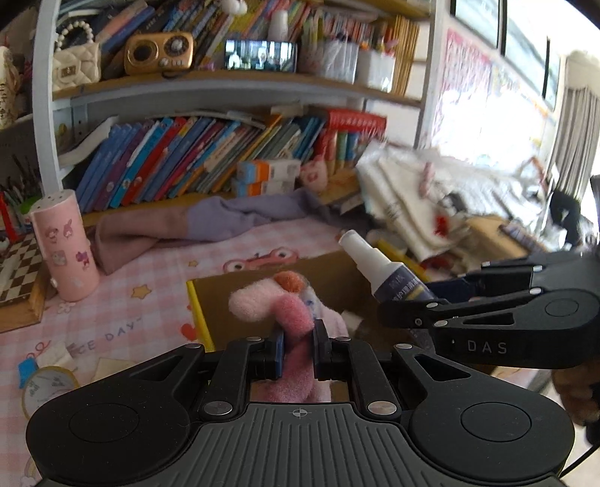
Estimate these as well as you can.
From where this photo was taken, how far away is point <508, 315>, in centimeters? Roughly 9.6 centimetres from the viewpoint.
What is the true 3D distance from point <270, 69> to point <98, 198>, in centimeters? About 45.9 centimetres.
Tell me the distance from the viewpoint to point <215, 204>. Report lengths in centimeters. Roughly 51.0 centimetres from the viewpoint.
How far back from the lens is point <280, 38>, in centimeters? Roughly 45.7 centimetres from the viewpoint.
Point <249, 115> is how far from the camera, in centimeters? It's about 59.2 centimetres away.
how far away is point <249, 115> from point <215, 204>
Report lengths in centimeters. 25.2 centimetres
